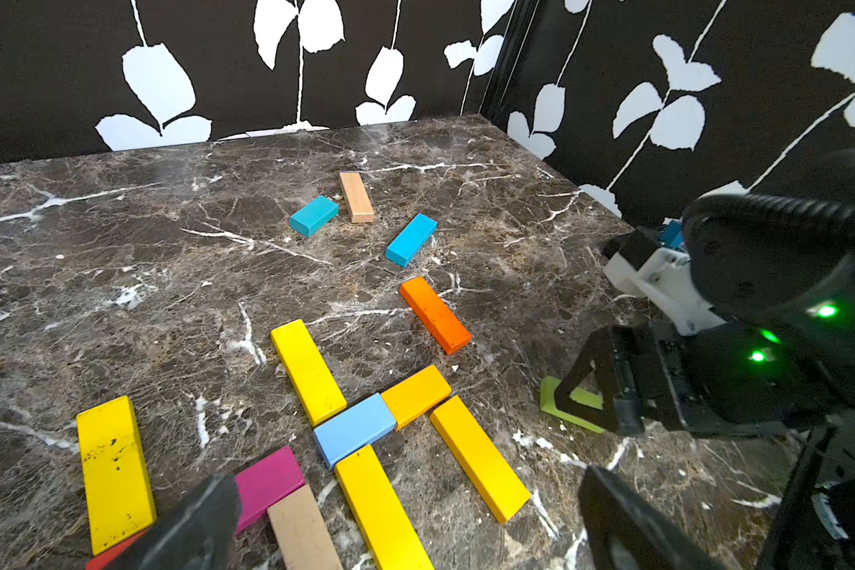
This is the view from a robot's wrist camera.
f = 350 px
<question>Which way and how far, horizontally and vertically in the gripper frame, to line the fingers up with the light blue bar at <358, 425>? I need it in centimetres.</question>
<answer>3.6 centimetres to the left; 13.2 centimetres down.</answer>
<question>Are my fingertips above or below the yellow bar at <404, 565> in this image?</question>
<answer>Above.</answer>
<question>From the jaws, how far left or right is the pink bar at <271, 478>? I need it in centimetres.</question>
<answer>9.1 centimetres to the left.</answer>
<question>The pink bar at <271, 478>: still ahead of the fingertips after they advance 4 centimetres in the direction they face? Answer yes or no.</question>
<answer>Yes.</answer>
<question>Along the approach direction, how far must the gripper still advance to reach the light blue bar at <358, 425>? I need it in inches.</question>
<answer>5.5 inches.</answer>
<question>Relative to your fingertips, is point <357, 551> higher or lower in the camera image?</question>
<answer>Lower.</answer>
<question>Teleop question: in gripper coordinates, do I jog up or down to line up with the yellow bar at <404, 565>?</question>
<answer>Down.</answer>
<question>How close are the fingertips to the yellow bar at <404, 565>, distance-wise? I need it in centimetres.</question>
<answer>18.0 centimetres.</answer>
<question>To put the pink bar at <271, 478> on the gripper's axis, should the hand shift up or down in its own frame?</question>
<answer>Down.</answer>
